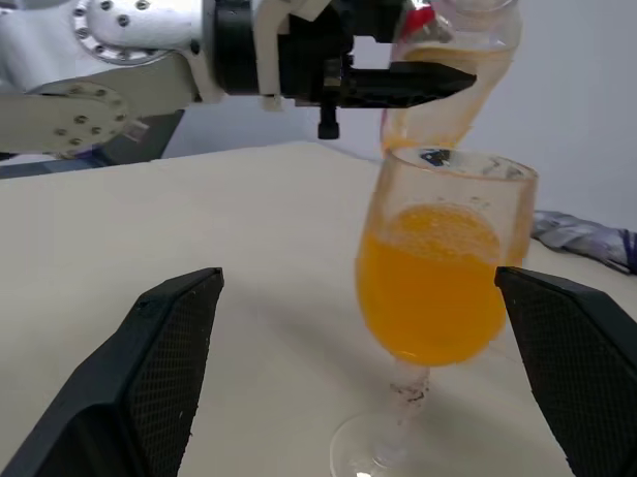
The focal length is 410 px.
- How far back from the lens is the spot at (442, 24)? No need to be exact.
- About 8 in.
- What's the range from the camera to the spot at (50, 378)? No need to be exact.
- It's 10 in away.
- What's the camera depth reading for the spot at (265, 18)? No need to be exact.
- Somewhere near 7 in.
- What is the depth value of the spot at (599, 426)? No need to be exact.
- It's roughly 3 in from the lens.
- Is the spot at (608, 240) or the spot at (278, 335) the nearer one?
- It looks like the spot at (278, 335) is nearer.
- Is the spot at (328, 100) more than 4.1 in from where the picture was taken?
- Yes
